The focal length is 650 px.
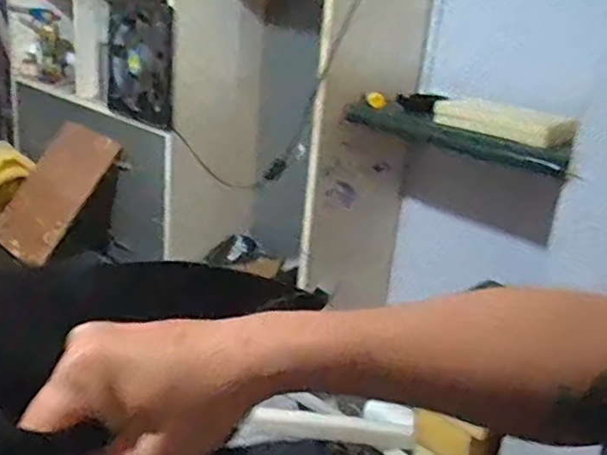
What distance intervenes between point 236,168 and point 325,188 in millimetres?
444

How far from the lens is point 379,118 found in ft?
4.081

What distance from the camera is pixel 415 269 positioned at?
55.82 inches

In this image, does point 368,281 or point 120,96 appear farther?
point 120,96

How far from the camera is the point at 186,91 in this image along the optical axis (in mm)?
1639

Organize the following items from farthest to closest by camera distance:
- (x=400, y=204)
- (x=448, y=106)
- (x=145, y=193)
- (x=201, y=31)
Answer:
(x=145, y=193)
(x=201, y=31)
(x=400, y=204)
(x=448, y=106)

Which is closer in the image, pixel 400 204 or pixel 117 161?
pixel 400 204

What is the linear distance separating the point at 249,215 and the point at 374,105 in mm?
608

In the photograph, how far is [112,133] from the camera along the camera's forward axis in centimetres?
171.9

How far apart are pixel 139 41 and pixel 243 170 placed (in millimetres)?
417

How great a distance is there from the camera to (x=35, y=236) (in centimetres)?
174.7

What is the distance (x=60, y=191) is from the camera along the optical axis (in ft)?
5.821

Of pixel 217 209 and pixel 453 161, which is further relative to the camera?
pixel 217 209

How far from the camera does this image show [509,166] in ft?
3.790

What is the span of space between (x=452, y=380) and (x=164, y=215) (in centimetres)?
147.9

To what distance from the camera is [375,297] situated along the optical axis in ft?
4.782

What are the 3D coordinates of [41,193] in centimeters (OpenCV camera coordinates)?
(-73.5, -9.5, 181.1)

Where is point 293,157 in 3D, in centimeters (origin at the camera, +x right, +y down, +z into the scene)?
(-2.8, -18.8, 173.8)

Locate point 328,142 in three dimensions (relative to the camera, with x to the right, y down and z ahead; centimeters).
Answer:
(5.0, -17.2, 130.1)

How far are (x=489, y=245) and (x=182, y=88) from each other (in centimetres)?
84.5

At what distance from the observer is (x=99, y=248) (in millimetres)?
1790

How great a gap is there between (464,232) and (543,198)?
0.665ft

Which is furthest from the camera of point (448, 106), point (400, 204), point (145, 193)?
point (145, 193)
